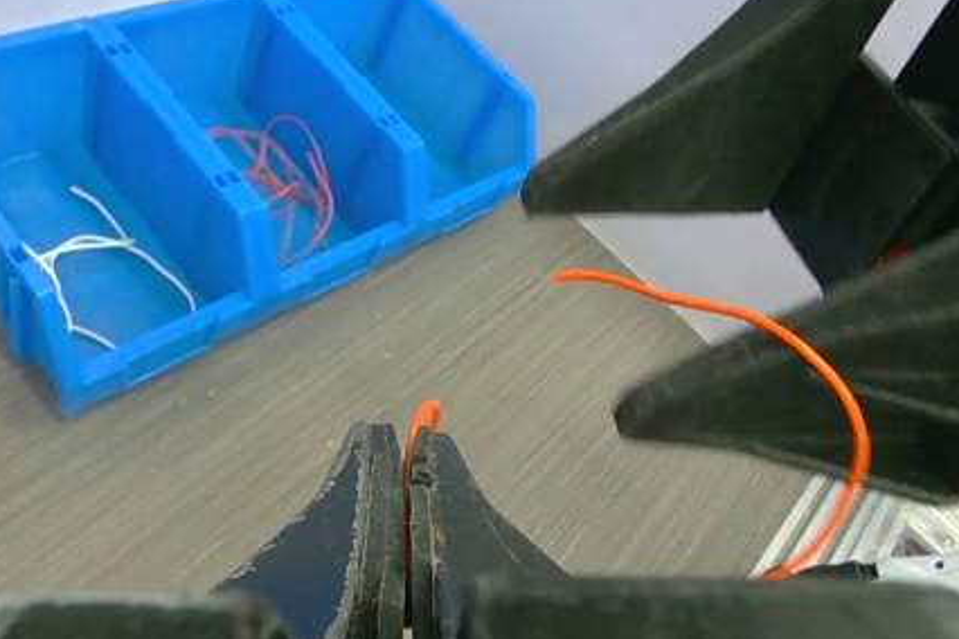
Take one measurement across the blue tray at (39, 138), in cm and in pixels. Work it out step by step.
Real span: about 24.8 cm
Edges: (152, 8), (294, 302)
Span in pixels = sqrt((294 - 152)^2 + (302 - 8)^2) = 326 px
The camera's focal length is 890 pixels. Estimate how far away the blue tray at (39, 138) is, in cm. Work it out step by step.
Depth = focal length * real span / span in pixels = 890 * 24.8 / 326 = 67.7 cm
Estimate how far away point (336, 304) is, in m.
0.706
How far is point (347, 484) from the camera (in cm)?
11.1
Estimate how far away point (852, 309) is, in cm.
16.3
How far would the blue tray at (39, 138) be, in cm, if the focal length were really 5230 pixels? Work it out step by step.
Depth = focal length * real span / span in pixels = 5230 * 24.8 / 326 = 397.9 cm
